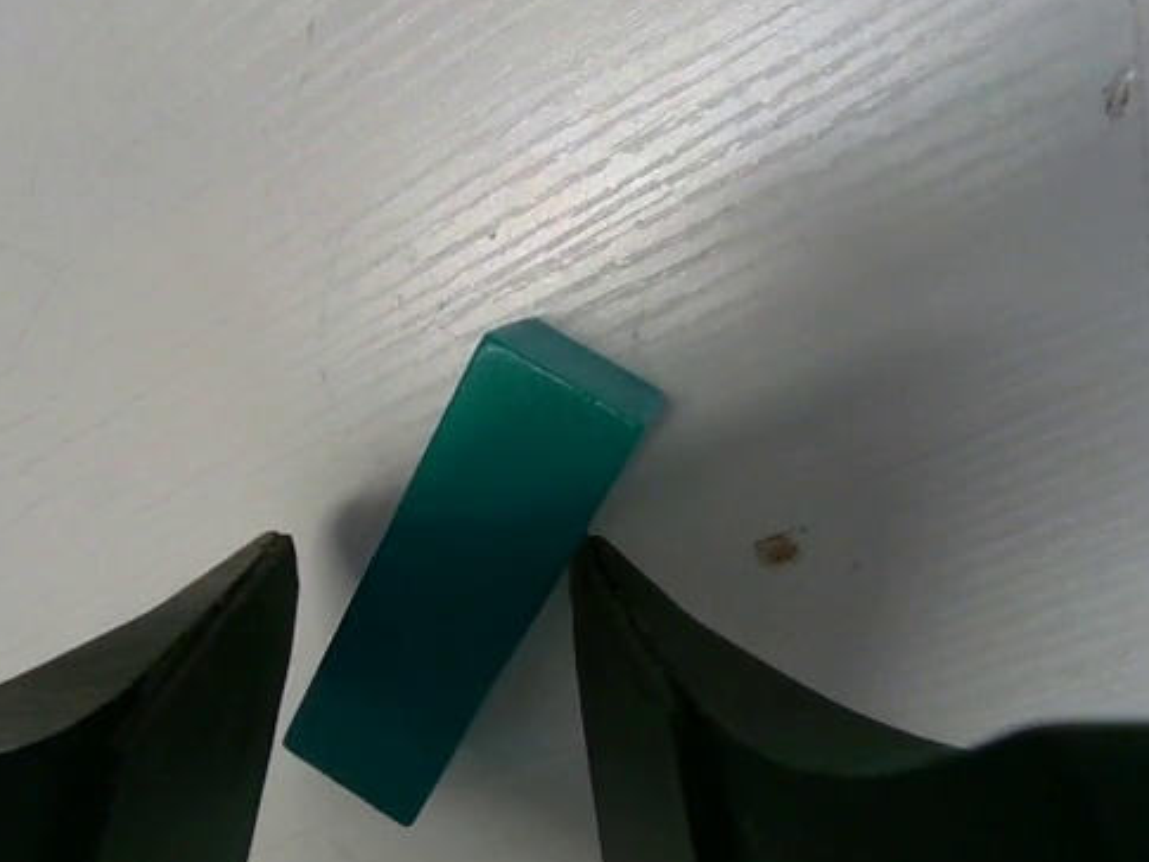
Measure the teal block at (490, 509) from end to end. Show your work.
Physical size ~ 7.8 cm
Edge pixels: (332, 776), (586, 348)
Size in the image = sqrt((586 - 332)**2 + (776 - 348)**2) = 498 px
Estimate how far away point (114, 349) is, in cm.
16.7
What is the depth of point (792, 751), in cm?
6.7
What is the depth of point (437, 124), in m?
0.140
